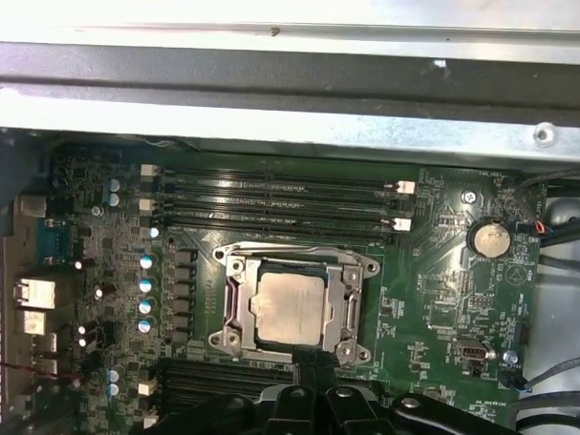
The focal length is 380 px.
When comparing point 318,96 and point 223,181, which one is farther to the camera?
point 223,181

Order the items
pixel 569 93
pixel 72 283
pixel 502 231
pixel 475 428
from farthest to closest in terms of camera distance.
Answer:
pixel 72 283
pixel 502 231
pixel 475 428
pixel 569 93

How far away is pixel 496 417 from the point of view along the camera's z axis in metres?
0.233

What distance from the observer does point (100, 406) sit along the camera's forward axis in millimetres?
257

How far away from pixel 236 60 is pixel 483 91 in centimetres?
5.1

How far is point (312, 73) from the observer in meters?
0.079

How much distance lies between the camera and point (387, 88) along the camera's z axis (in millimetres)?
77

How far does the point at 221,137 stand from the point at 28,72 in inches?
1.82

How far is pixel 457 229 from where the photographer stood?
22.6 cm

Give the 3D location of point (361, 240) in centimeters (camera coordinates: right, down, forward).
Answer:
(4.4, 1.4, 23.1)

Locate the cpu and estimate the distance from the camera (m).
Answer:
(290,308), 0.231 m

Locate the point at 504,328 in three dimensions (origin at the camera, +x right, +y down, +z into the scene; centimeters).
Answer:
(13.1, 6.8, 22.8)

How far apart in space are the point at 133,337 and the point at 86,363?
0.032 m

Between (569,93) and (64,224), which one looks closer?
(569,93)

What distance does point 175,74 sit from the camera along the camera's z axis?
3.20 inches

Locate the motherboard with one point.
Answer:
(445, 276)

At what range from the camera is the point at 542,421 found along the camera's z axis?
0.764ft

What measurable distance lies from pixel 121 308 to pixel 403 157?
20.4cm

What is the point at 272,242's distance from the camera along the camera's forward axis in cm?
23.6
